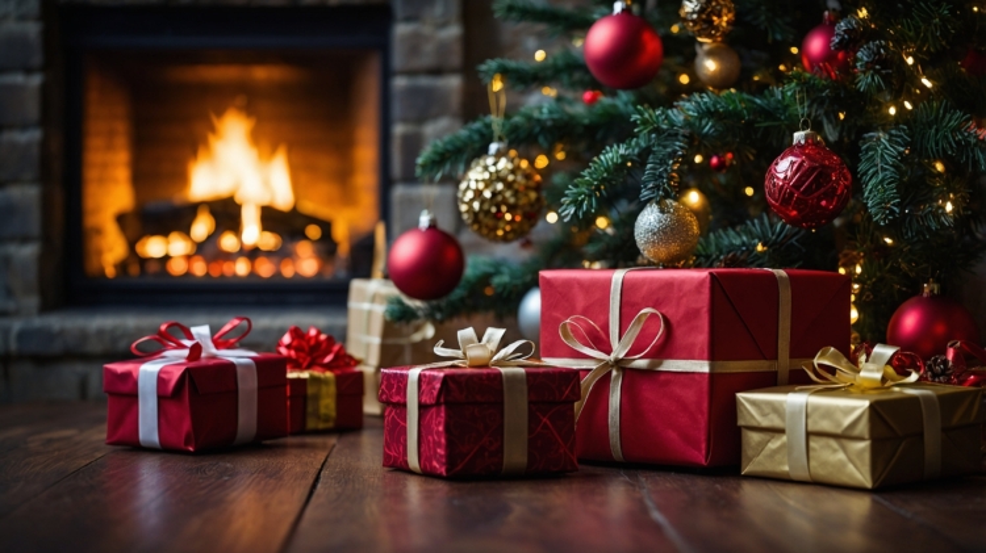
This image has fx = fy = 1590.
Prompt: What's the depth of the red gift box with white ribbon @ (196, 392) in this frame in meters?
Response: 1.39 metres

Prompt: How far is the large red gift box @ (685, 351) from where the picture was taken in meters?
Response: 1.31 metres

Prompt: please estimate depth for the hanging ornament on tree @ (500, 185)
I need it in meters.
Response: 1.66 metres

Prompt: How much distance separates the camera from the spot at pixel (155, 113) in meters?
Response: 2.21 metres

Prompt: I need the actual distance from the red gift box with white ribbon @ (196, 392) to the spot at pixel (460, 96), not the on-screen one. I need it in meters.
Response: 0.75 metres

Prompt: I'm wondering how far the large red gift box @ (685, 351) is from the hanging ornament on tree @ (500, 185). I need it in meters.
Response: 0.41 metres

